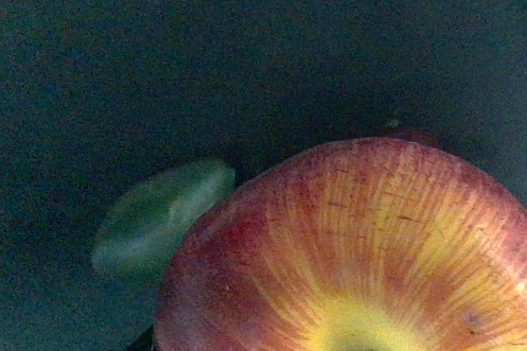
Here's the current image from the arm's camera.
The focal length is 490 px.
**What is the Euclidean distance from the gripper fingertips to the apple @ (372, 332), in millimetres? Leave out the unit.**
33

